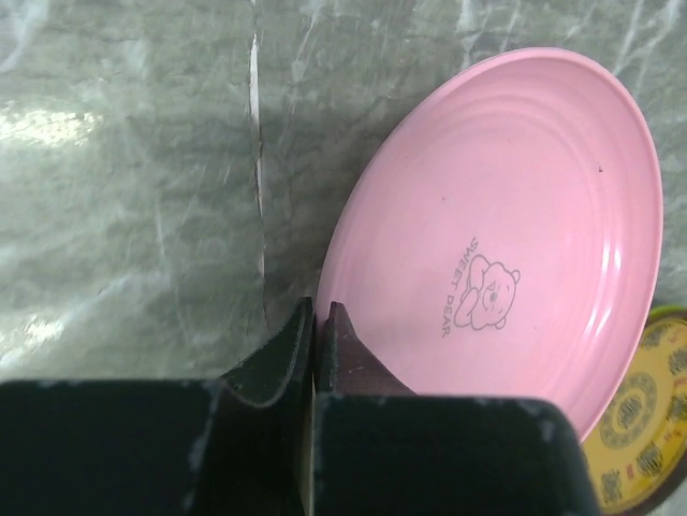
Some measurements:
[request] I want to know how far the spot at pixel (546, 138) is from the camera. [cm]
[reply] Roughly 17.9 centimetres from the viewpoint.
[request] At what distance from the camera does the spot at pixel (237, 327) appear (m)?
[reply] 0.165 metres or so.
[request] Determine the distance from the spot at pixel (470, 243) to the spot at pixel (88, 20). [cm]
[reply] Best guess: 15.6 centimetres.
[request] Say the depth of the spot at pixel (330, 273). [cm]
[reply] The camera is 14.4 centimetres from the spot at pixel (330, 273).
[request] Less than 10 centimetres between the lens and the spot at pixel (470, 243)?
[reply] nope
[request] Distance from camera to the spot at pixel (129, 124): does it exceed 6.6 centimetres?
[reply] yep
